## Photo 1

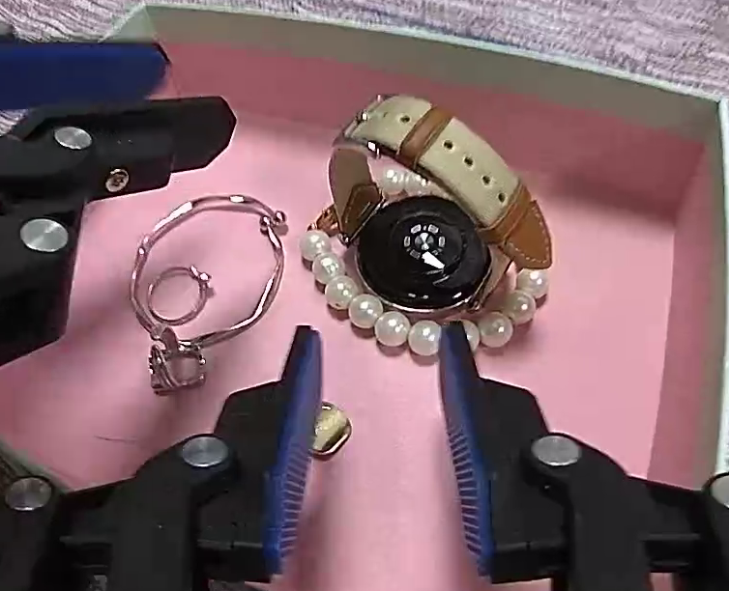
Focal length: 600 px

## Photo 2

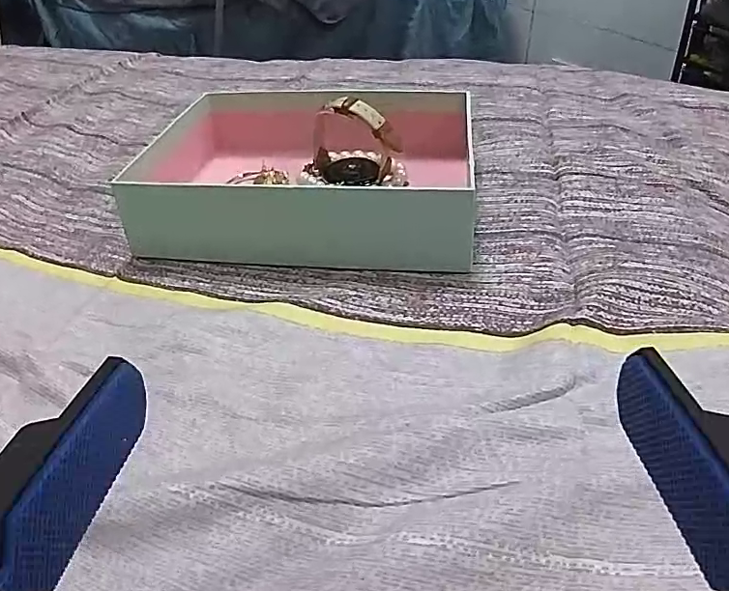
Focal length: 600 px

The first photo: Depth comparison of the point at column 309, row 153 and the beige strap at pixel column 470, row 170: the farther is the point at column 309, row 153.
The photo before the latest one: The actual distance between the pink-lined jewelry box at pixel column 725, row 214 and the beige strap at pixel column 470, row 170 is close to 6.2 centimeters.
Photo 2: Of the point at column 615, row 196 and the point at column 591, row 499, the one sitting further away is the point at column 615, row 196.
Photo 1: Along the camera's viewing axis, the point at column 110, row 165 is 9.1 centimeters out.
